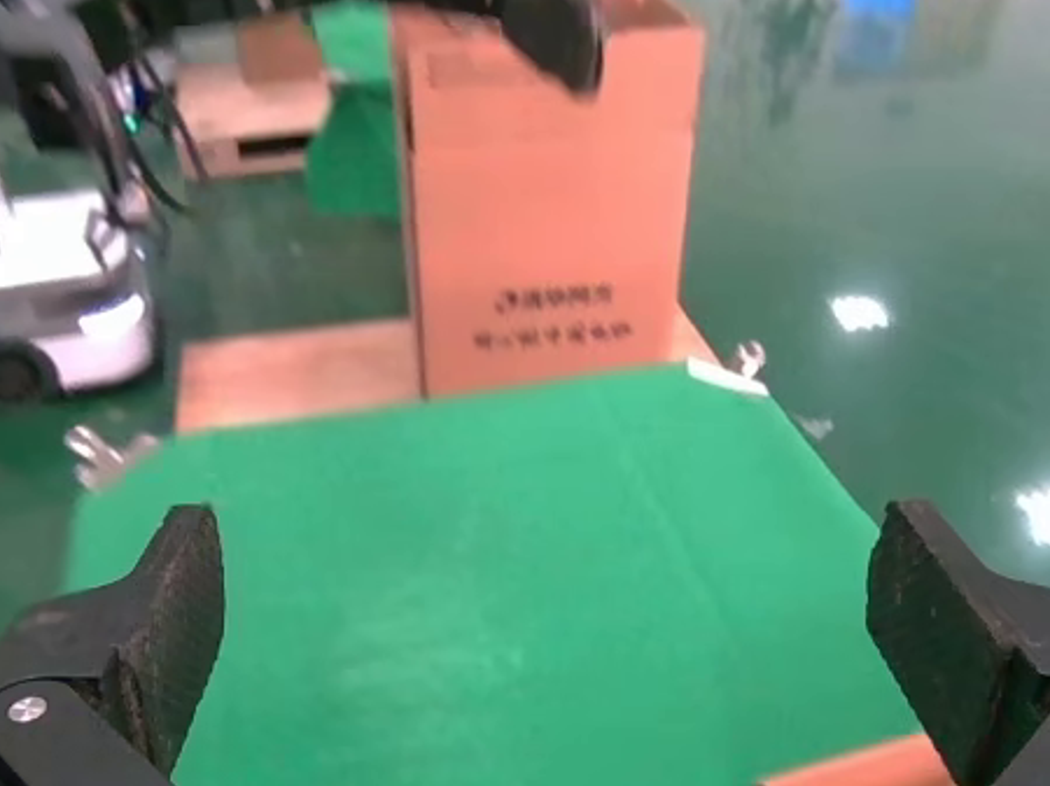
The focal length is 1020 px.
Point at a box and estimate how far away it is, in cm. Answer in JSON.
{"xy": [544, 176], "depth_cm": 148.6}
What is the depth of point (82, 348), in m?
2.145
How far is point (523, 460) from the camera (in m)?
0.846
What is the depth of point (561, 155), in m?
1.471
